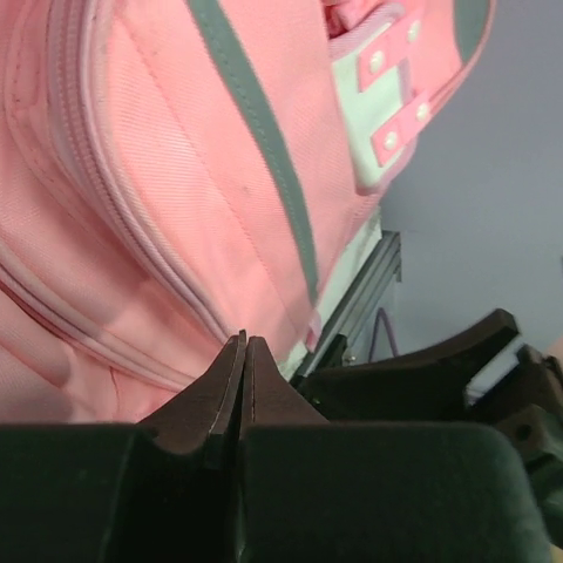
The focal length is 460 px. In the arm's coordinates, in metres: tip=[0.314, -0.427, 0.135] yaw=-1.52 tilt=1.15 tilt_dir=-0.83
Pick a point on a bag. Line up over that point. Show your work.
Bag: at (133, 182)
Spot straight below the gripper: (183, 331)
Gap right in the picture ≈ -0.023 m
Gap up in the picture ≈ 0.051 m
Picture right, in the arm's axes = (cos(yaw), sin(yaw)) = (cos(-1.52), sin(-1.52)) = (0.051, -0.999)
Picture up, in the arm's axes = (-sin(yaw), cos(yaw)) = (0.999, 0.051)
Move = gap right × picture right + gap up × picture up = -0.023 × (0.051, -0.999) + 0.051 × (0.999, 0.051) = (0.050, 0.026) m
Goal = tip + move = (0.314, -0.427) + (0.050, 0.026) = (0.364, -0.401) m
Length of the move = √(0.050² + 0.026²) = 0.056 m
Lined up before the move (within 0.02 m)? 0.056 ≥ 0.02, so no
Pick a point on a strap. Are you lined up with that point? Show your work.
Strap: at (222, 41)
Spot straight below the gripper: (183, 331)
Gap right in the picture ≈ 0.010 m
Gap up in the picture ≈ 0.094 m
Picture right, in the arm's axes = (cos(yaw), sin(yaw)) = (cos(-1.52), sin(-1.52)) = (0.051, -0.999)
Picture up, in the arm's axes = (-sin(yaw), cos(yaw)) = (0.999, 0.051)
Move = gap right × picture right + gap up × picture up = 0.010 × (0.051, -0.999) + 0.094 × (0.999, 0.051) = (0.094, -0.005) m
Goal = tip + move = (0.314, -0.427) + (0.094, -0.005) = (0.408, -0.432) m
Length of the move = √(0.094² + (-0.005)²) = 0.094 m
Lined up (within 0.02 m)? 0.094 ≥ 0.02, so no
